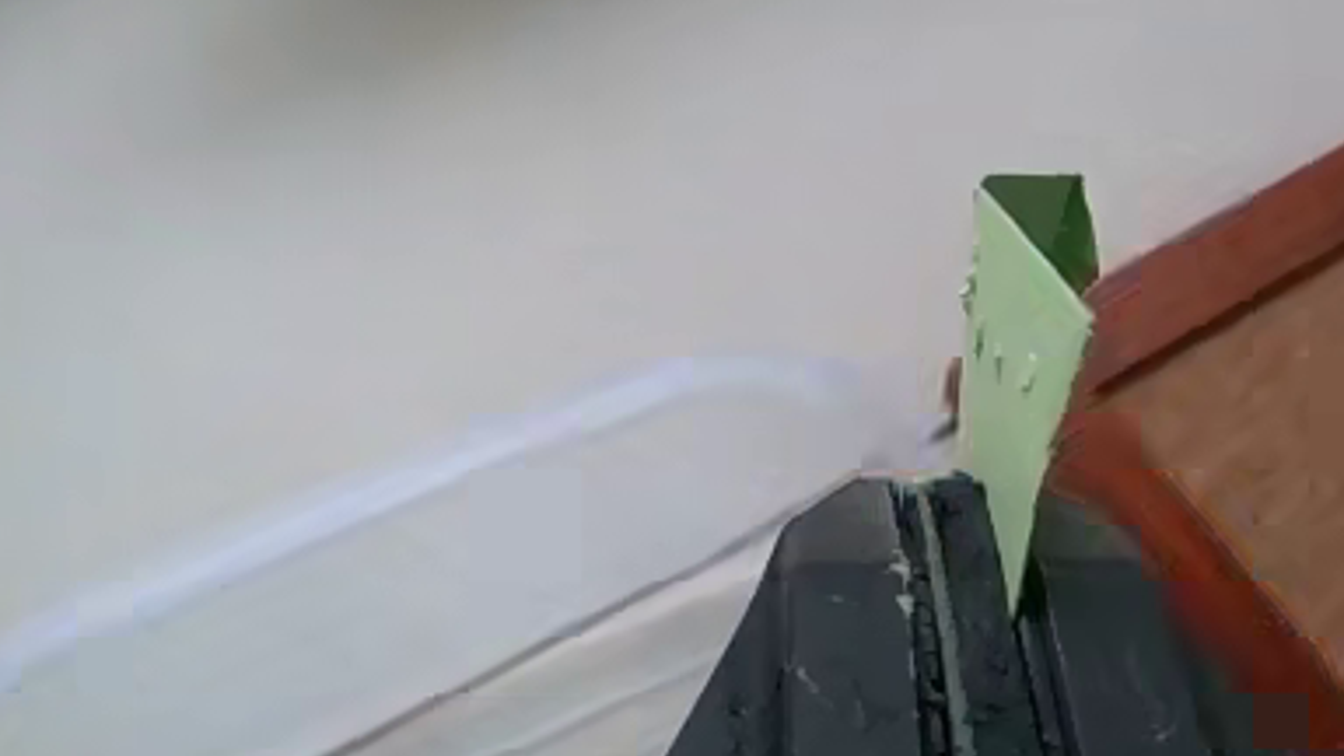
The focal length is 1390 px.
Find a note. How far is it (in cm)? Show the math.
Location: (1016, 362)
Opposite edges: (1008, 600), (1038, 177)
Size in pixels = √((1038 − 1008)² + (600 − 177)²) = 424 px
Physical size ≈ 2.5 cm
Distance = focal length × physical size ÷ size in pixels = 1390 × 2.5 ÷ 424 = 8.2 cm
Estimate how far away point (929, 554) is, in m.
0.079
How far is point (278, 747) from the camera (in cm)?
20.0
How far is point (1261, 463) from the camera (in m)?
0.236
